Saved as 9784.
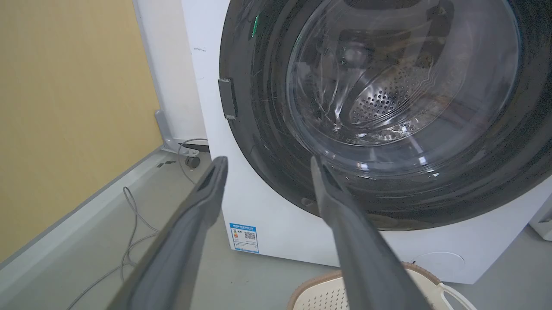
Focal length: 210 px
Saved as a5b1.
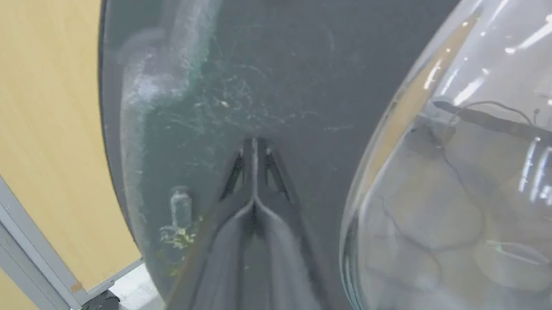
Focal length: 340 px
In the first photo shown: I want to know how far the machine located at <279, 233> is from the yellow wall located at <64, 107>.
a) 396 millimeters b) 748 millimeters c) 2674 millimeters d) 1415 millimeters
b) 748 millimeters
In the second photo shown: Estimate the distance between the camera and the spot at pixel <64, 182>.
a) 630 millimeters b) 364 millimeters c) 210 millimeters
b) 364 millimeters
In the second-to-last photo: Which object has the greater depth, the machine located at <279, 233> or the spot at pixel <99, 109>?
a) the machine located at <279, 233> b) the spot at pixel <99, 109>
b) the spot at pixel <99, 109>
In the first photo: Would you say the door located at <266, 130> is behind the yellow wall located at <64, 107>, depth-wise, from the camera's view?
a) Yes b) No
b) No
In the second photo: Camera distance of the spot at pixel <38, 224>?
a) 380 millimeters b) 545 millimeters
a) 380 millimeters
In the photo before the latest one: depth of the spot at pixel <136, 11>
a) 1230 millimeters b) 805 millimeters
b) 805 millimeters
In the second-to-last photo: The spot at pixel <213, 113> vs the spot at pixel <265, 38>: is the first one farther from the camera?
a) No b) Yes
b) Yes
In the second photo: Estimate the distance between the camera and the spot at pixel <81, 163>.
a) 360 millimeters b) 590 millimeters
a) 360 millimeters
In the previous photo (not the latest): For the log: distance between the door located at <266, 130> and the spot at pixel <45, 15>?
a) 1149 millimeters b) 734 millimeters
b) 734 millimeters
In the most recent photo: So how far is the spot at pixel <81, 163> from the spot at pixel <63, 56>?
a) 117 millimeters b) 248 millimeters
a) 117 millimeters
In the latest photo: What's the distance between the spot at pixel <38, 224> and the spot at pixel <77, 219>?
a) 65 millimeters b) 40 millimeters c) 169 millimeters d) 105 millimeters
b) 40 millimeters
